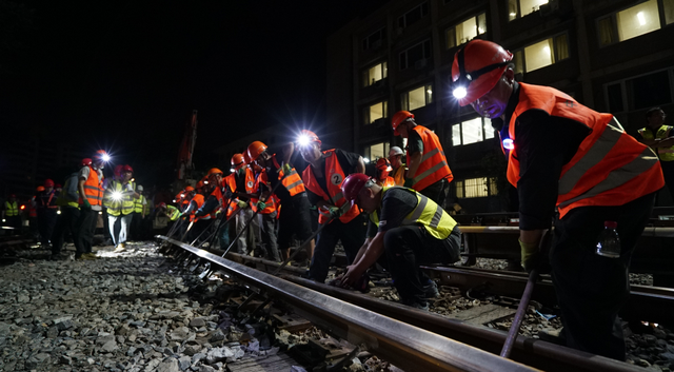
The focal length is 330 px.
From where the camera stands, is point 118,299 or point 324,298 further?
point 118,299

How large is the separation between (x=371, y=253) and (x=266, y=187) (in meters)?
4.29

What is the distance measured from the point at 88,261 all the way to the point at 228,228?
305 cm

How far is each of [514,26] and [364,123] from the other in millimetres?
10085

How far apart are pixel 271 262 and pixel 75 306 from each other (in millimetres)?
2165

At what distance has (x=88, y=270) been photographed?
566cm

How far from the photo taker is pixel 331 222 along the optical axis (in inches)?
152

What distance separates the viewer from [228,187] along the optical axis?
351 inches

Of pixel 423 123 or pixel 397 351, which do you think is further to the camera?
pixel 423 123

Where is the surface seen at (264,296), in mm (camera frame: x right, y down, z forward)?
(-660, 1011, 2990)

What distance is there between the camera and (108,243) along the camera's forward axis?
1078 cm

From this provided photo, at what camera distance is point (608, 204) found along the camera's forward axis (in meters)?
1.44

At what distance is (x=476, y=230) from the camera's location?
4668 millimetres

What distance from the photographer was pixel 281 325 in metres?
2.47

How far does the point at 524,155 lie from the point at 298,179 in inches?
173

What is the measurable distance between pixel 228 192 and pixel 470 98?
23.4 ft

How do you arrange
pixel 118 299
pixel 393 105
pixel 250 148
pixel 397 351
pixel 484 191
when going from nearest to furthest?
pixel 397 351 → pixel 118 299 → pixel 250 148 → pixel 484 191 → pixel 393 105

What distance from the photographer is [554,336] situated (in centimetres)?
196

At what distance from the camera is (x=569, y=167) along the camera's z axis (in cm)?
153

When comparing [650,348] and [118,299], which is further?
[118,299]

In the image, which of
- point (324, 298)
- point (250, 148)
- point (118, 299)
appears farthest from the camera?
point (250, 148)

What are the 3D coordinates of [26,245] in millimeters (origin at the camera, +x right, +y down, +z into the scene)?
(-9176, 1745, 9672)

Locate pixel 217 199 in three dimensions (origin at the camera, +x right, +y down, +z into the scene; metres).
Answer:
(-3.34, 0.38, 9.13)
